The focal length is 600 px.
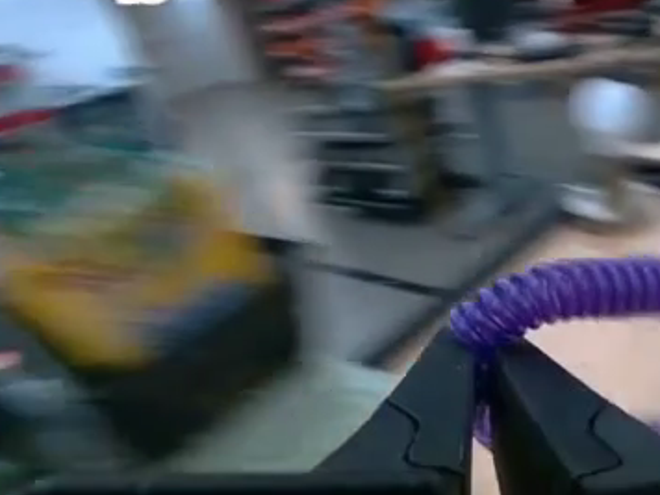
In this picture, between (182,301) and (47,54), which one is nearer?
(182,301)

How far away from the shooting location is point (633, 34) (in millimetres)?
1918

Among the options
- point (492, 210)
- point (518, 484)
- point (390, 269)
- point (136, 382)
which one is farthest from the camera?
point (492, 210)

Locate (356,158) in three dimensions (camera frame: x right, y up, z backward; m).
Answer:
(0.162, 0.499, -3.400)

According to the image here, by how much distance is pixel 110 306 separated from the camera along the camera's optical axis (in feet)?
0.743

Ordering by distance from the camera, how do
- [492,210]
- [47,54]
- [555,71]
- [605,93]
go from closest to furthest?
[605,93] < [555,71] < [492,210] < [47,54]

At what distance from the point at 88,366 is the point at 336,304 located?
2464 mm

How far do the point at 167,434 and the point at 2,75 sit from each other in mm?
4905

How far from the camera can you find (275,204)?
4.248m

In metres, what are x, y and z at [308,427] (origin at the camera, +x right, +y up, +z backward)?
(-0.007, -0.069, -0.232)

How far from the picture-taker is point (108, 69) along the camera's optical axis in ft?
15.810

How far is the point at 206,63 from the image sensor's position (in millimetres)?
4976

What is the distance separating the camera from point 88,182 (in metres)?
0.233

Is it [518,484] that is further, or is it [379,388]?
[379,388]

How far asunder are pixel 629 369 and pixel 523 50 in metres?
2.189

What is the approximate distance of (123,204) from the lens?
226 mm

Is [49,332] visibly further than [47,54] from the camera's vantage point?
No

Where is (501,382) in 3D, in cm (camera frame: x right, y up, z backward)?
(2.4, -1.9, -8.3)

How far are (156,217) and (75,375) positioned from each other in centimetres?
6.1

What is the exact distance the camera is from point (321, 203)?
390.2 centimetres

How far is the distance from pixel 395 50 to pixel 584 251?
7.513ft

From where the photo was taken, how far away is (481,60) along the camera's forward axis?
2463 mm

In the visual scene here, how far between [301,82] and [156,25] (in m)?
1.991
